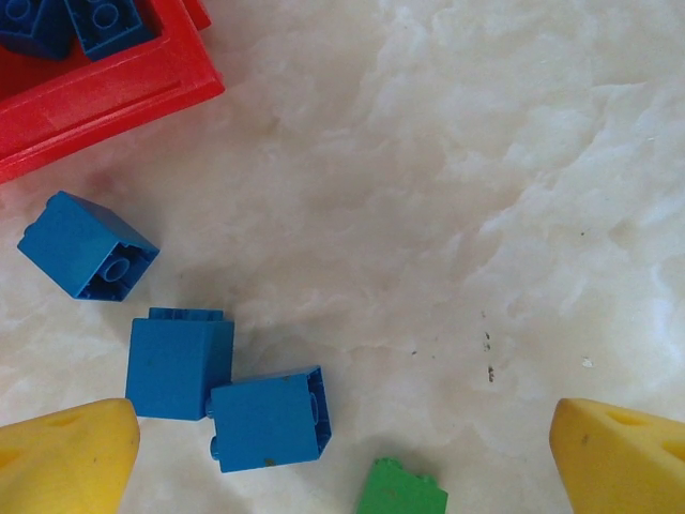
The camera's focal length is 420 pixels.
Sweeping a vertical line from the image's left edge toward its right, would it reach the blue brick near x=84, y=246 before the blue lego near x=272, y=422?
Yes
To increase the gap between the blue brick near x=84, y=246 and the blue lego near x=272, y=422 by moving only the blue brick near x=84, y=246, do I sweep it left or right in the image?
Left
